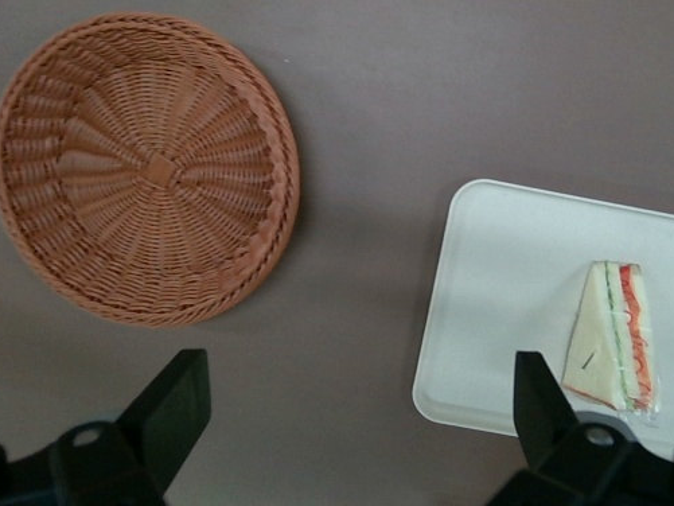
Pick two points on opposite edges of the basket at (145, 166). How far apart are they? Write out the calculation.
True size ≈ 29.0 cm
Opposite edges: (145, 14), (145, 324)
Apparent size = 324 − 14 = 310 px
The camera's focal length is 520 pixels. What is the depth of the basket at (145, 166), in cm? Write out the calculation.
Depth = focal length × true size ÷ apparent size = 520 × 29.0 ÷ 310 = 48.6 cm
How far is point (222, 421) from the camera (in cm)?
57.1
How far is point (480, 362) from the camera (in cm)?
55.3
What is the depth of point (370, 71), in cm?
51.9
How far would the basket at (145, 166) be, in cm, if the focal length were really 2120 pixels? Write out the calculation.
Depth = focal length × true size ÷ apparent size = 2120 × 29.0 ÷ 310 = 198.3 cm
